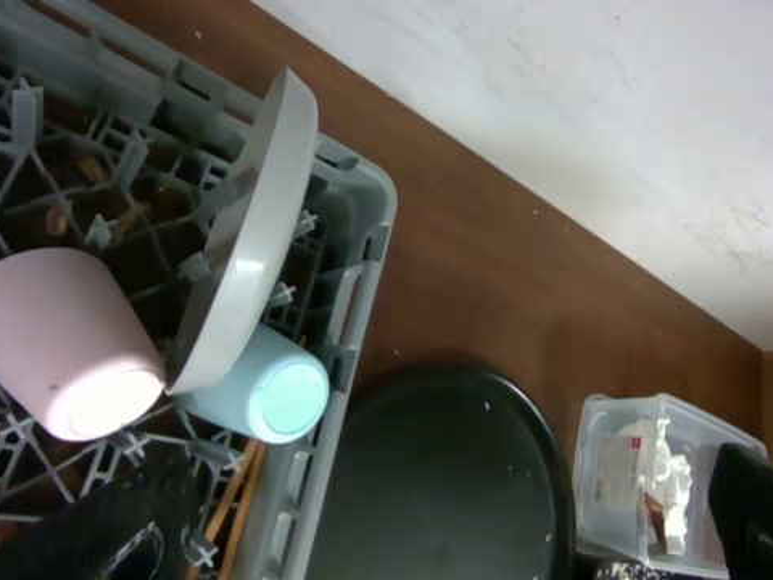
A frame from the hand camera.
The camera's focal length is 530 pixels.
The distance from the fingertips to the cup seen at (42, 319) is 10.0 inches.
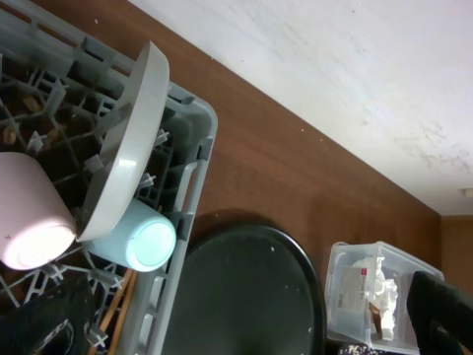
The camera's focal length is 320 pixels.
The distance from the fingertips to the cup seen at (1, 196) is 10.0 inches.
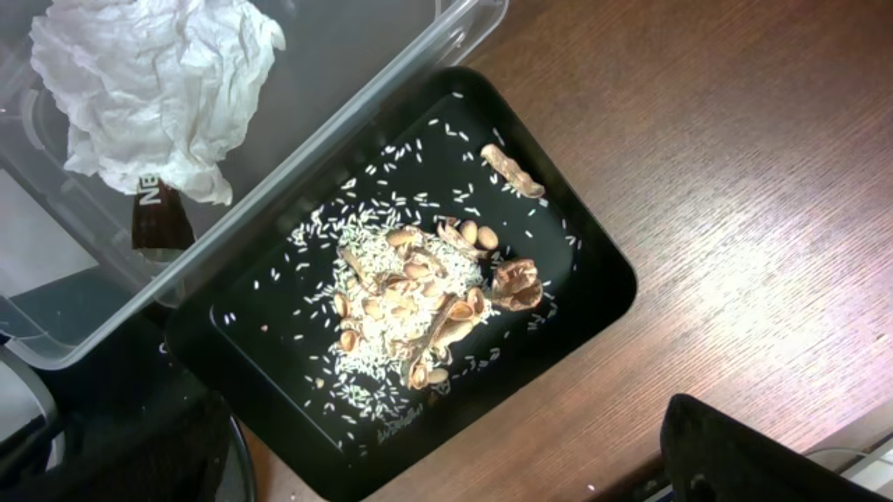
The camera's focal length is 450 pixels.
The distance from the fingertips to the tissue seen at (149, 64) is 9.9 inches.
